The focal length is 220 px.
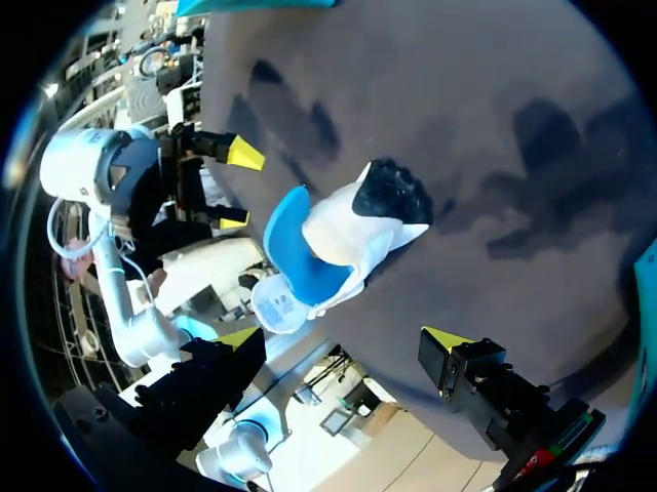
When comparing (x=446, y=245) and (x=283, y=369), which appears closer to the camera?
(x=446, y=245)

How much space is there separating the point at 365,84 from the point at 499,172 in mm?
157

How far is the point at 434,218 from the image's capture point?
0.208 metres

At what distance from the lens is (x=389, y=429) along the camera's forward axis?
7.043 feet

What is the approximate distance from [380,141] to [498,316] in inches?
9.38

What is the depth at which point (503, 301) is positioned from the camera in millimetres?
186

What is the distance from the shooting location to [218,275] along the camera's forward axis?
265.3 cm

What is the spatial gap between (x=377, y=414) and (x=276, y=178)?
3.172m

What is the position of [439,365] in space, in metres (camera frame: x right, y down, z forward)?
(0.043, 0.051, 0.080)

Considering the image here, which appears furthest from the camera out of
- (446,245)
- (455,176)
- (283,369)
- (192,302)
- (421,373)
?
(192,302)

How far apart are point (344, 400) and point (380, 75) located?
2.931m

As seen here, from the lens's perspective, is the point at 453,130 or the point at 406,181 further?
the point at 406,181

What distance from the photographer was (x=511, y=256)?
16.1 cm

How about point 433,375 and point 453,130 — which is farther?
point 453,130

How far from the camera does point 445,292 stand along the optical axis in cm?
24.2

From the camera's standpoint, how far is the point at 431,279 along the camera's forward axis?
24.8 centimetres

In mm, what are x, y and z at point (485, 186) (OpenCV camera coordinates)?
(125, -58, 154)

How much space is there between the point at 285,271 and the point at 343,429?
3012mm

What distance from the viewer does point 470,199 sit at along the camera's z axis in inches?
6.68

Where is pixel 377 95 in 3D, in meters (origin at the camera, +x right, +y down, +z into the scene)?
(0.035, -0.159, 0.176)

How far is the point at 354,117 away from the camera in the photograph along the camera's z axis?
20.8cm

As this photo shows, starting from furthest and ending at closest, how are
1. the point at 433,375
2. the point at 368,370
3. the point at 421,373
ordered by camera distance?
the point at 368,370 > the point at 421,373 > the point at 433,375

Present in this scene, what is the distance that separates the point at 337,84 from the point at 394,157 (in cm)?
11.3
